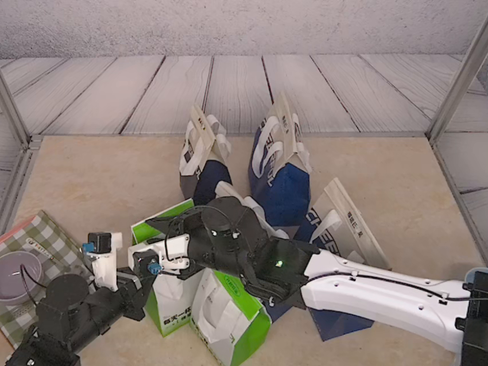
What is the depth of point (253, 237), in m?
0.564
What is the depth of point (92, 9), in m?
0.986
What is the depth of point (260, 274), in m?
0.571
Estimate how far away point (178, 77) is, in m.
1.127
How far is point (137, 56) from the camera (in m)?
1.080
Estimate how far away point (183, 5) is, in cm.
98.4
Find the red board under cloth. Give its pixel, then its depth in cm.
(37, 215), 105.3 cm
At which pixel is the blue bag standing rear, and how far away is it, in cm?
(281, 168), 93.8 cm
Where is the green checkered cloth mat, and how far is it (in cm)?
(37, 235), 102.3 cm
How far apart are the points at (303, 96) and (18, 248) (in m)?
0.813
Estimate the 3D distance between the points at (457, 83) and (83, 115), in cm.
100.0
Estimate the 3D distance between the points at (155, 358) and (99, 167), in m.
0.531
